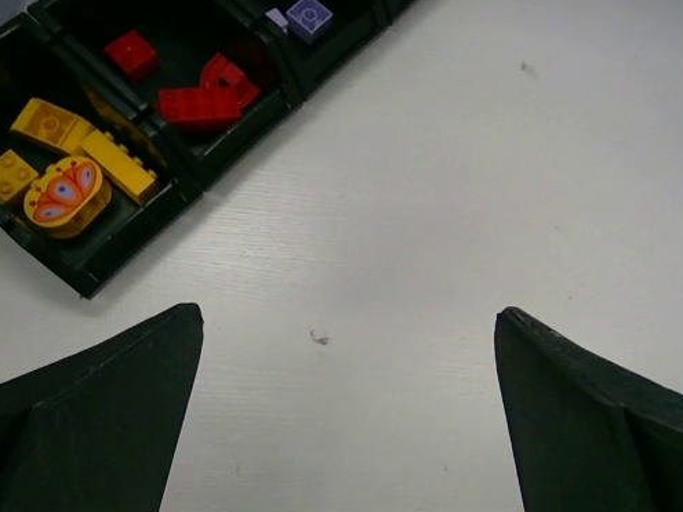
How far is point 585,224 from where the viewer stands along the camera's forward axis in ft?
1.684

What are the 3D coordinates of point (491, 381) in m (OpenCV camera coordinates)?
(0.130, 0.108, 0.459)

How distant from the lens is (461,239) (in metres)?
0.491

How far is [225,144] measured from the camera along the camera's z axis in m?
0.442

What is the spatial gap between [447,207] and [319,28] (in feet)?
0.675

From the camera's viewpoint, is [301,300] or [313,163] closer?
[301,300]

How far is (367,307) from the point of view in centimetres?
46.2

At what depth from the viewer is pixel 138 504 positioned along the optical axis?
111 millimetres

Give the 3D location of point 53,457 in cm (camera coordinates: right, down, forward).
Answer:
(-4.3, 3.0, 8.1)

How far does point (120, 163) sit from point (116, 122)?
3.3cm

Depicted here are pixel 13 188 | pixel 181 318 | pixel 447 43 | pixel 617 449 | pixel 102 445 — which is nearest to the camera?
pixel 617 449

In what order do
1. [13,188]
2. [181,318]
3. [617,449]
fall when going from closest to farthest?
1. [617,449]
2. [181,318]
3. [13,188]

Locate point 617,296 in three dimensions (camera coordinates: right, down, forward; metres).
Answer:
(0.261, 0.038, 0.497)

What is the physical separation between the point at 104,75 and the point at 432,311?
31.7 centimetres

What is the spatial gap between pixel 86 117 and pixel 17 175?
72 mm

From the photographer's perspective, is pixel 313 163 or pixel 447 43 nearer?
pixel 313 163

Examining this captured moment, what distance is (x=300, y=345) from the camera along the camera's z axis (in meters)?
0.445

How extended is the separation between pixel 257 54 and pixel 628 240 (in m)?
0.388

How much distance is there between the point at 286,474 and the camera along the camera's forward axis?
41.7 centimetres

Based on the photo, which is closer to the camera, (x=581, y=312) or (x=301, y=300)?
(x=301, y=300)

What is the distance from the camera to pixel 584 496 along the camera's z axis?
8.6 cm

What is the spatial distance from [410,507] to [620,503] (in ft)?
1.265

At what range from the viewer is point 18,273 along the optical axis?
430 mm
